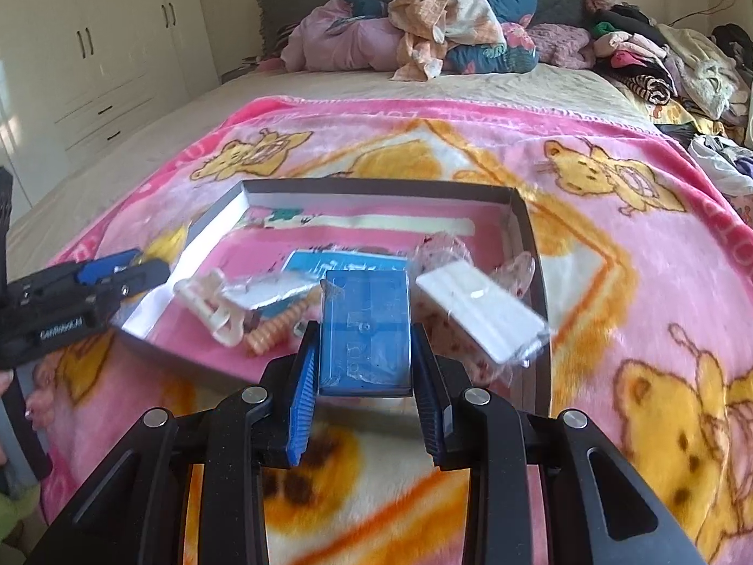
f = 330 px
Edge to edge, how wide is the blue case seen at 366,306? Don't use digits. three centimetres
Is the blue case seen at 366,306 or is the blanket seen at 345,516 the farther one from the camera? the blanket
